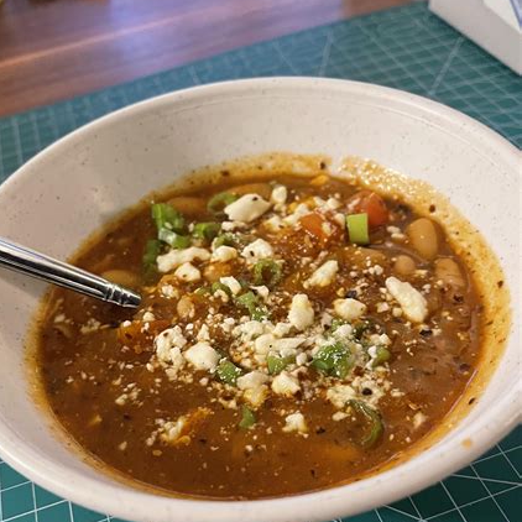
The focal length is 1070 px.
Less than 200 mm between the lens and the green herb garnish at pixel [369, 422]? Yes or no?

no

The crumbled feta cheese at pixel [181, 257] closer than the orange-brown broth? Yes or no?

no

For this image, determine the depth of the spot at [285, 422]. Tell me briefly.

Estimated at 269 mm.

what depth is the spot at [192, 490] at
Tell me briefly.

262 mm, roughly.

